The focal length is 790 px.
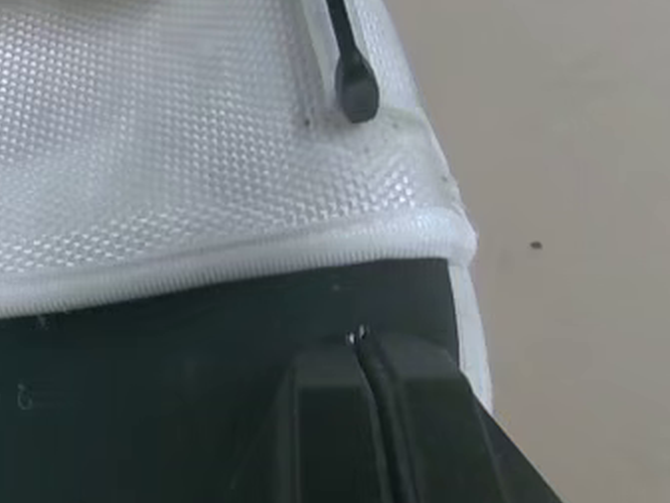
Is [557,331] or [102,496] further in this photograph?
[557,331]

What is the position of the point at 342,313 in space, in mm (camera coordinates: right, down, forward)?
(1, 8, 99)

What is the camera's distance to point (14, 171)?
0.113 m

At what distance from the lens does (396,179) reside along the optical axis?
0.337 feet

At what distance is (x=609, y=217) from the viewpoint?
0.133m

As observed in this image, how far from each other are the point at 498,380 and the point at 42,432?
0.064 metres

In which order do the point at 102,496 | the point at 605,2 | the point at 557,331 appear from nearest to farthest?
the point at 102,496, the point at 557,331, the point at 605,2

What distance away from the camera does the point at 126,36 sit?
0.121 metres

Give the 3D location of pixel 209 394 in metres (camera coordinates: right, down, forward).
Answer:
(-0.016, 0.018, 0.097)

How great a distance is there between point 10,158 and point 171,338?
0.039m

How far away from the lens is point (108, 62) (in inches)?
4.70

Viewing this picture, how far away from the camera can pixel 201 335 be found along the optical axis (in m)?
0.100

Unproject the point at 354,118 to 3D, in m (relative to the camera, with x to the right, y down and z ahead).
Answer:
(0.002, -0.017, 0.105)

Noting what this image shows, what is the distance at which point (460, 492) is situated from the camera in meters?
0.062

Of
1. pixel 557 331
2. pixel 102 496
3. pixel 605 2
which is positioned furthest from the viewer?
pixel 605 2

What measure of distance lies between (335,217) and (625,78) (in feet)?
0.265

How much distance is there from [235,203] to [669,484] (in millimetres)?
69

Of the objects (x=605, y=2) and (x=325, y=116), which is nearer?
(x=325, y=116)

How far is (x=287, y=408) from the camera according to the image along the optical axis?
0.070 m

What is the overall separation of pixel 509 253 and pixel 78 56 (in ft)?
0.243

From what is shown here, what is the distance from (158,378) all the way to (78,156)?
0.036m

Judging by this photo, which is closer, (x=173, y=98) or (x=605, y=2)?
(x=173, y=98)

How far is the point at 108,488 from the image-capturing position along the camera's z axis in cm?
9.4
